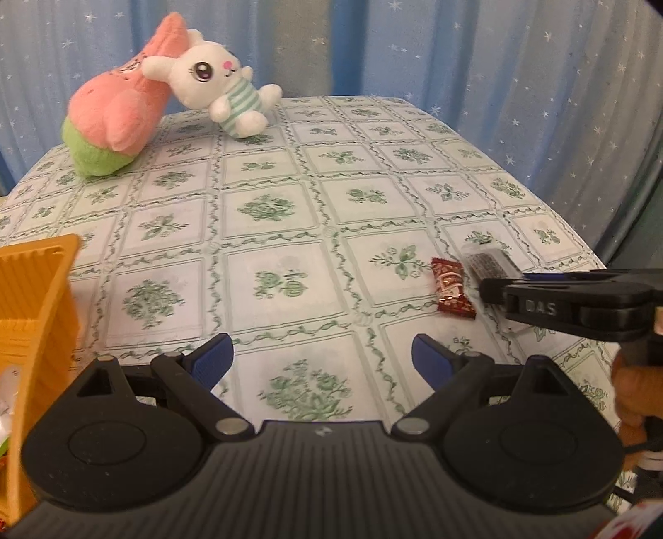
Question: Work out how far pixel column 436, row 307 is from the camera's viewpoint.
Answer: Roughly 21.9 centimetres from the viewpoint.

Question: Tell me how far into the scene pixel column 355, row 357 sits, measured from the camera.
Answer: 19.0 centimetres or so.

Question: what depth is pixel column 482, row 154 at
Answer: 41.8 centimetres from the camera.

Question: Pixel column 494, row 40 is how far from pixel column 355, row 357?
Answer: Estimated: 76.9 centimetres.

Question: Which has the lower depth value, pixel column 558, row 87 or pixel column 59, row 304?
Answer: Pixel column 59, row 304.

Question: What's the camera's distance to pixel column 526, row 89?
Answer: Estimated at 56.1 centimetres.

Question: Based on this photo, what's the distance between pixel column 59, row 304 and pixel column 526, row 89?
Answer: Somewhere around 92.1 centimetres.

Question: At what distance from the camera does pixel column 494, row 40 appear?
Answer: I'd say 50.5 centimetres.

